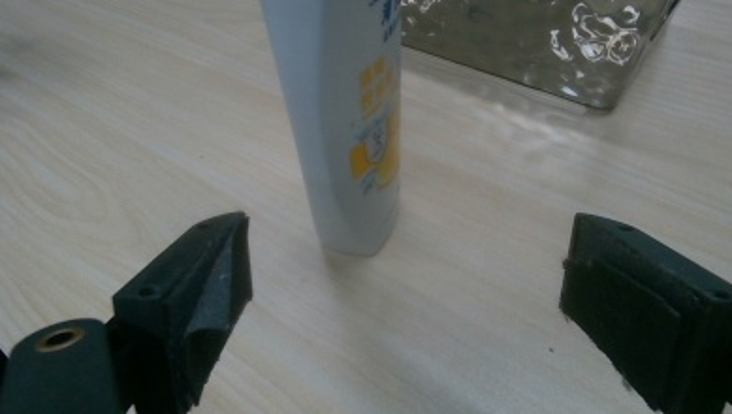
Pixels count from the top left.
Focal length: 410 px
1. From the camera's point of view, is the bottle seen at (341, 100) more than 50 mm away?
Yes.
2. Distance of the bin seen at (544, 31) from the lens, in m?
0.228 m.
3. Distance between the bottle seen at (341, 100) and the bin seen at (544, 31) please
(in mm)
170 mm.
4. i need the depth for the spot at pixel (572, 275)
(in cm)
9.3 cm.
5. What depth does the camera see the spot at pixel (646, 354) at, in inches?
2.9 in.
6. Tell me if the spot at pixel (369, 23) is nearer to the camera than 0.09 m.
No.
